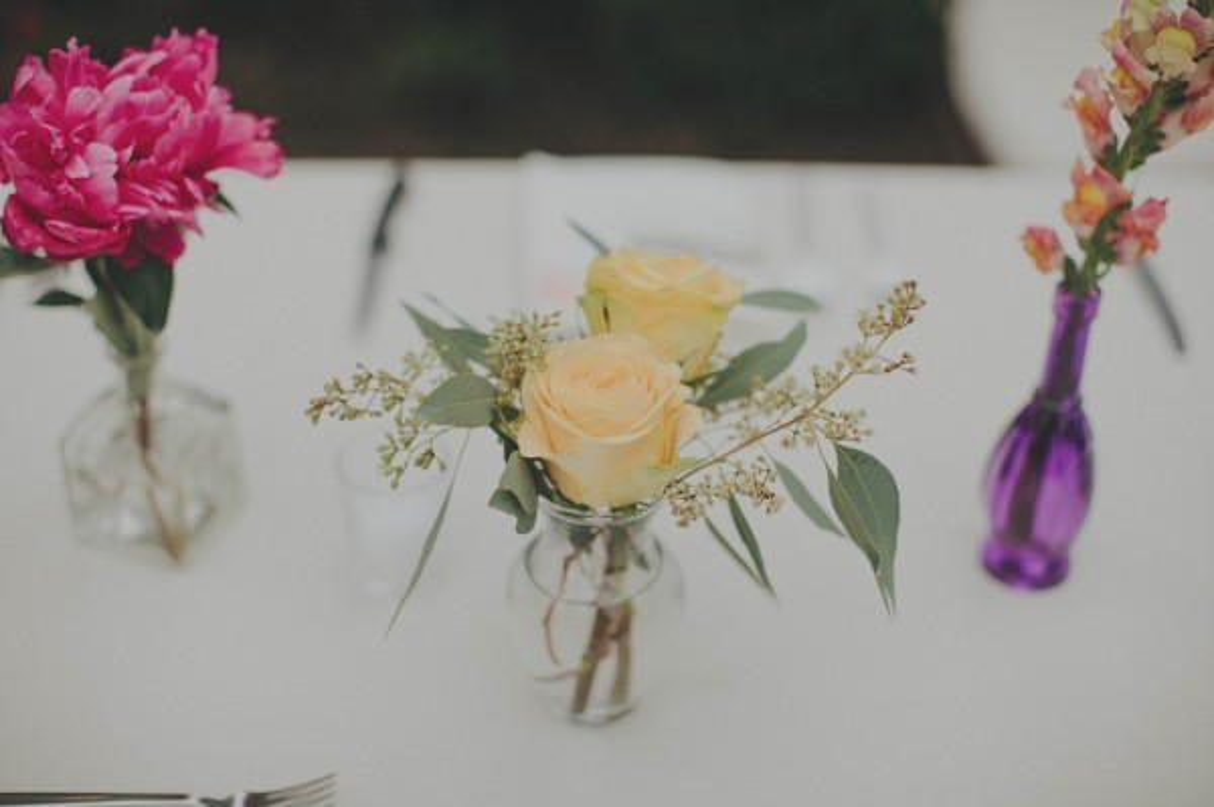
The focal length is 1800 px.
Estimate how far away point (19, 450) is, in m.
1.002
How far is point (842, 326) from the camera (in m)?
1.118
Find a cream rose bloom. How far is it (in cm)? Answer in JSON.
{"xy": [605, 419], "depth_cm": 70.7}
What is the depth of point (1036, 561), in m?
0.921
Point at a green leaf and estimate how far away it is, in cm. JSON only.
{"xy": [429, 541], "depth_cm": 73.8}
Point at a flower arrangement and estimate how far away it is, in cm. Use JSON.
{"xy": [642, 407], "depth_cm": 70.9}
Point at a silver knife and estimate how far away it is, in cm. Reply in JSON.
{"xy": [379, 253], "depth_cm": 116.7}
